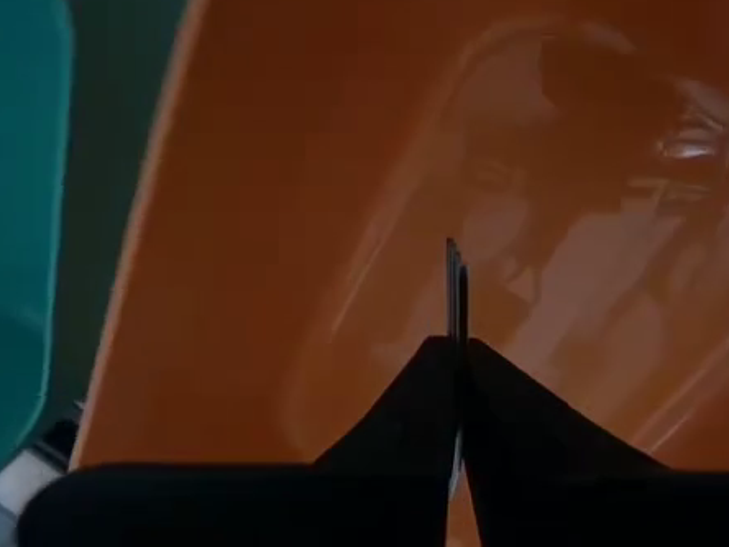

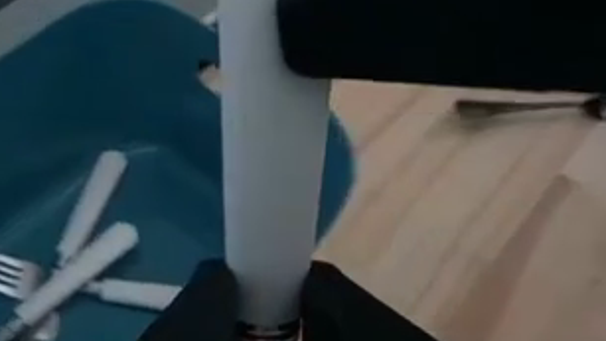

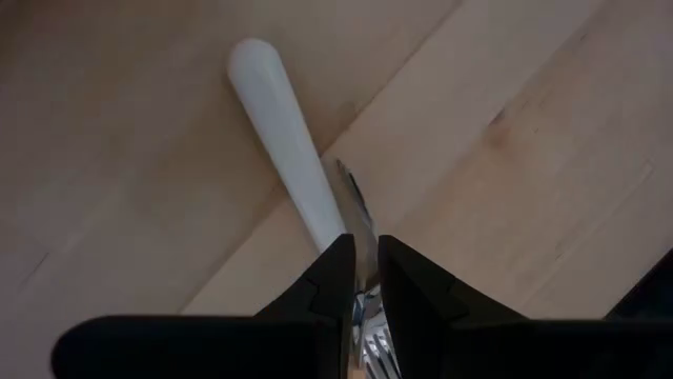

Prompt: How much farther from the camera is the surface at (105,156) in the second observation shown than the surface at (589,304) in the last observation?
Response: 21.1 cm

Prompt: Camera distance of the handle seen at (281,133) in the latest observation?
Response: 12.3 cm

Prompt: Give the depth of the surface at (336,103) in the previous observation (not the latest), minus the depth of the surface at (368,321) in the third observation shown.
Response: 33.8 cm

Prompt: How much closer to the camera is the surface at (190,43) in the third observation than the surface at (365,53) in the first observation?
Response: 3.8 cm

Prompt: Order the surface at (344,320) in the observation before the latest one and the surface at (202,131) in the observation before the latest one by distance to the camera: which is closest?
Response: the surface at (344,320) in the observation before the latest one

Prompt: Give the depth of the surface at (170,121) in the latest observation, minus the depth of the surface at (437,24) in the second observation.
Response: 3.9 cm

